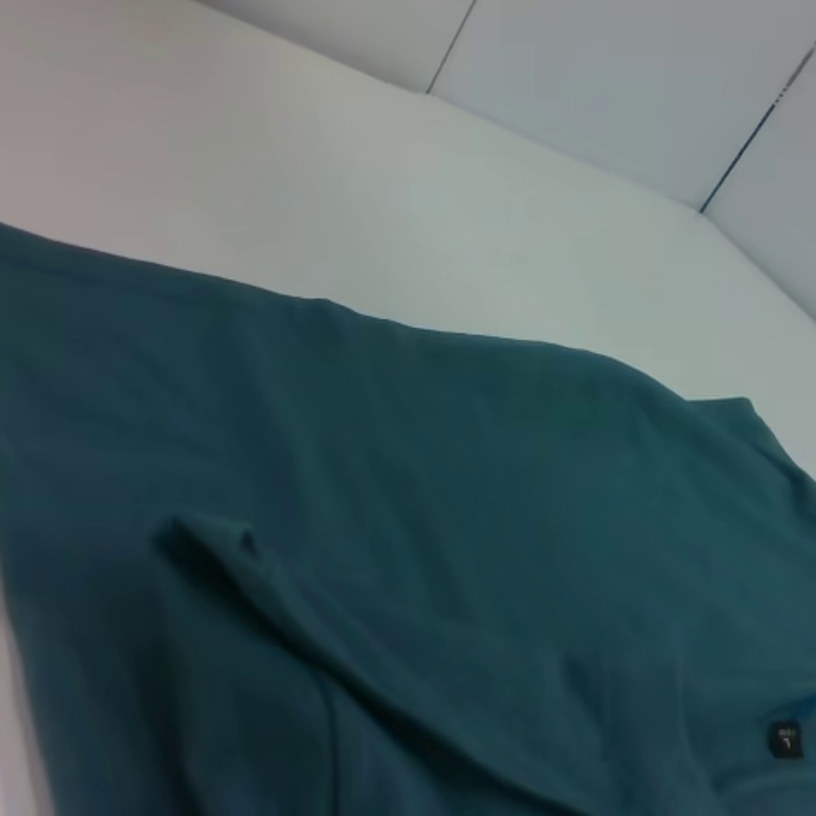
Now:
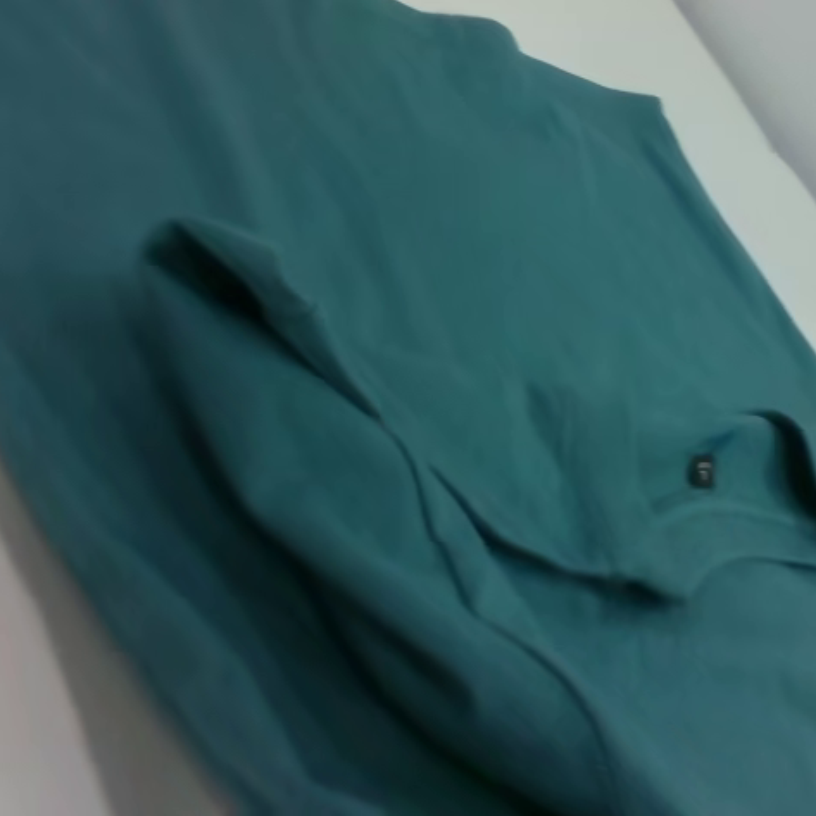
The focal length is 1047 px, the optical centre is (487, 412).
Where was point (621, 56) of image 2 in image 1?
out of view
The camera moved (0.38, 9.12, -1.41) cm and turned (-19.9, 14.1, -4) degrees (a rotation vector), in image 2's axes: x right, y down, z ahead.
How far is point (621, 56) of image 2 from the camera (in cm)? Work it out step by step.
In image 1: out of view, so can't triangulate
Depth ≈ 75.0 cm
